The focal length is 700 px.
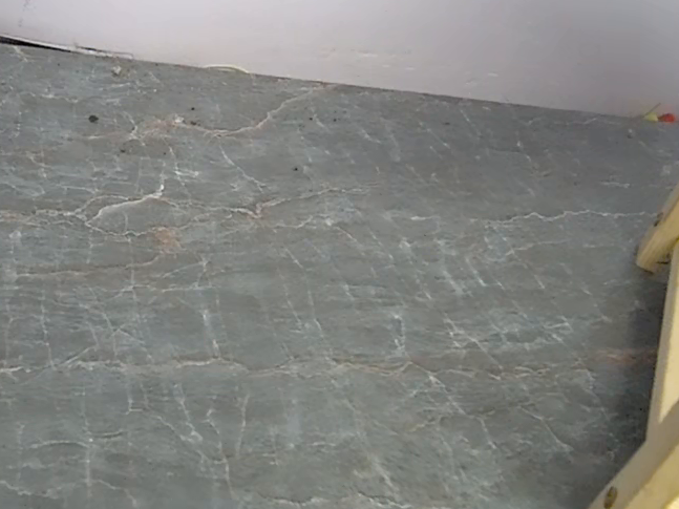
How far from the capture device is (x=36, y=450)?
217 mm

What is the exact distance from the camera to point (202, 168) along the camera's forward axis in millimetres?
351

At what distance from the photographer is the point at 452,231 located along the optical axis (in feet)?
1.168

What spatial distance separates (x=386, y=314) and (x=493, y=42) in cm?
22.6

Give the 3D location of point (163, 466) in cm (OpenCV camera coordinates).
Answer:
(-5.9, 6.6, 22.6)

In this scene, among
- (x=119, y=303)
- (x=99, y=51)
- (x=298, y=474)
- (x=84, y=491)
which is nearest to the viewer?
(x=84, y=491)

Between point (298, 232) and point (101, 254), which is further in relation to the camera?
point (298, 232)

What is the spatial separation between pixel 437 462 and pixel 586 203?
188mm

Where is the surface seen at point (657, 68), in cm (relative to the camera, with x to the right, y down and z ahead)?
(18.5, -10.5, 49.1)

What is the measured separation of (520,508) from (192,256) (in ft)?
0.504

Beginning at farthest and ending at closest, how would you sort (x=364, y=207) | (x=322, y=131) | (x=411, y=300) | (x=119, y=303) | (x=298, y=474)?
(x=322, y=131), (x=364, y=207), (x=411, y=300), (x=119, y=303), (x=298, y=474)

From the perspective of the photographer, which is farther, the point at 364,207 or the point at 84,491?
the point at 364,207

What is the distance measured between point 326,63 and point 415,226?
0.148m

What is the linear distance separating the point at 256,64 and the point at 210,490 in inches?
11.37

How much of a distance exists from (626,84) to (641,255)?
0.547 ft

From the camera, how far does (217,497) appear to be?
223 millimetres

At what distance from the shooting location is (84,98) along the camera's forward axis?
37.6 centimetres

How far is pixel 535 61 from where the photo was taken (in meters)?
0.476

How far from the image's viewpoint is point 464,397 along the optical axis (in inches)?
11.03

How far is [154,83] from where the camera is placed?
0.403m

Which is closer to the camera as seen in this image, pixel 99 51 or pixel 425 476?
pixel 425 476

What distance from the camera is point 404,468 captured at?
9.85 inches

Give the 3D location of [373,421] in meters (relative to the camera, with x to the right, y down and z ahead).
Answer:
(0.010, 0.056, 0.262)
